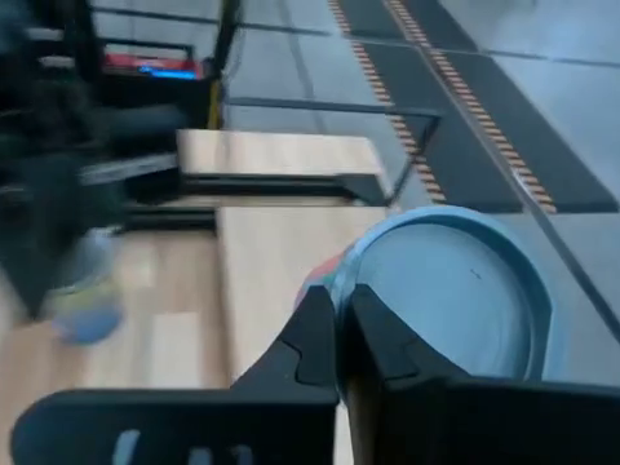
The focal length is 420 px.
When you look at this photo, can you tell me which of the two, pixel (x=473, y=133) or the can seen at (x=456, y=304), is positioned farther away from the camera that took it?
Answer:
pixel (x=473, y=133)
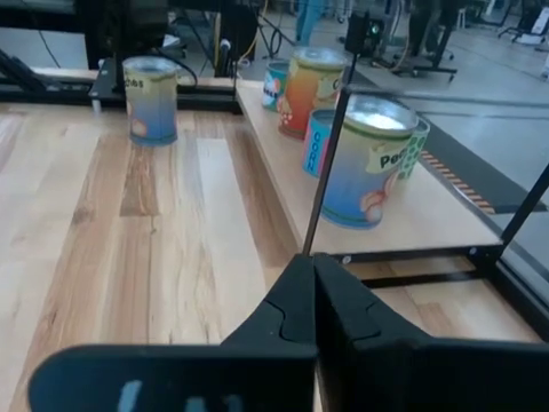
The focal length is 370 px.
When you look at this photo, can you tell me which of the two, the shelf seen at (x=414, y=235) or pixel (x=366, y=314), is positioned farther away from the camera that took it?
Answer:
the shelf seen at (x=414, y=235)
